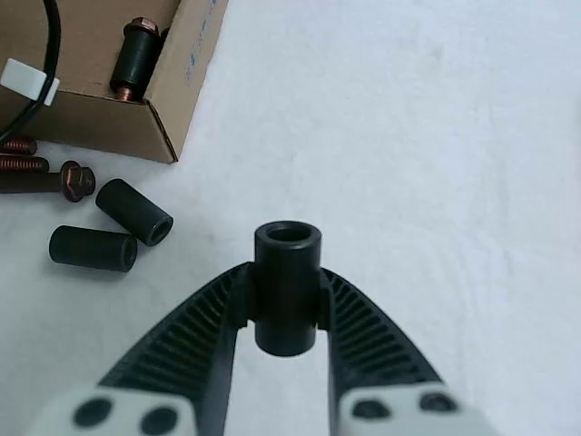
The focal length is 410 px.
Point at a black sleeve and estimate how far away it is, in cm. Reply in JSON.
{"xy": [288, 282], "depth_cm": 11.8}
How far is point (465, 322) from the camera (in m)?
0.196
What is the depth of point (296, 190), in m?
0.218
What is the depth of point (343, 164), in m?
0.225
